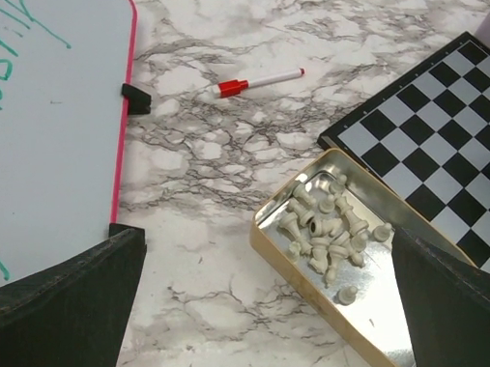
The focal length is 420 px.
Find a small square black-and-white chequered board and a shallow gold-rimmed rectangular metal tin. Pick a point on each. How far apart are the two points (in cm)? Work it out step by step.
Small square black-and-white chequered board: pixel (463, 137), depth: about 46.8 cm
Shallow gold-rimmed rectangular metal tin: pixel (378, 204), depth: about 41.5 cm
Gap in the image plane: about 13.0 cm
Depth gap = 46.8 - 41.5 = 5.3 cm
Distance = sqrt(gap in the image plane^2 + depth gap^2) = sqrt(13.0^2 + 5.3^2) = 14.0 cm
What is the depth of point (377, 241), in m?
0.410
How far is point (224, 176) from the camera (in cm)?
42.3
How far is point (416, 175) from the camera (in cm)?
43.5
